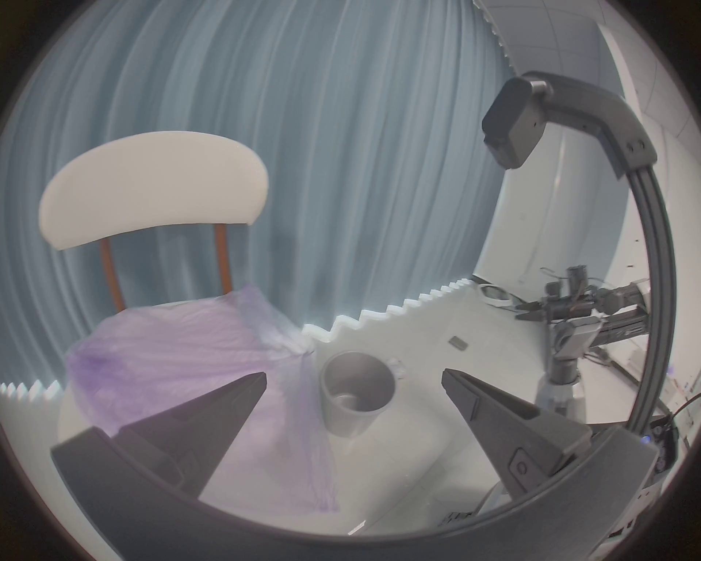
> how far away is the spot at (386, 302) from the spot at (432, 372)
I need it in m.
~0.509 meters
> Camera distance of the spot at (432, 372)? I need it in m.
~0.847 meters
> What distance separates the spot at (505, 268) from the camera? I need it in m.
~1.803 meters
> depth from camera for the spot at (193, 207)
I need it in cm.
~27.9 centimeters
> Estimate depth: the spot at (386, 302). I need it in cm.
~119.6 centimeters
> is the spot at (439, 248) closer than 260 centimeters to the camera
yes
